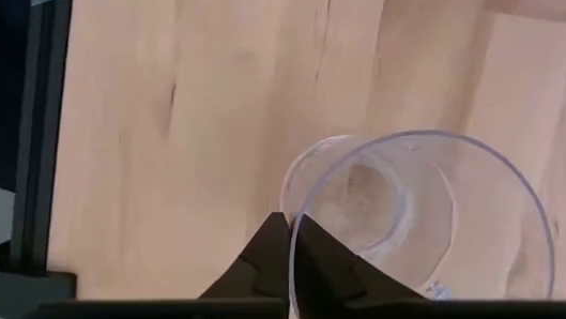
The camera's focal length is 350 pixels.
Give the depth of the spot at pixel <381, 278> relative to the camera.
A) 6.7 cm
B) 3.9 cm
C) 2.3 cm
A)
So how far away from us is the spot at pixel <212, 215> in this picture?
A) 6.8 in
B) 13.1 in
A)
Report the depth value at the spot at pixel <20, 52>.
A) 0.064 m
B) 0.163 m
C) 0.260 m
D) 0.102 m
B)
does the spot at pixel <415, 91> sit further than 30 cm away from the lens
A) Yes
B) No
B)
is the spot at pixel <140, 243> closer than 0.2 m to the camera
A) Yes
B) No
A)
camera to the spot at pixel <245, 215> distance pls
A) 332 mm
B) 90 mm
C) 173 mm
C)
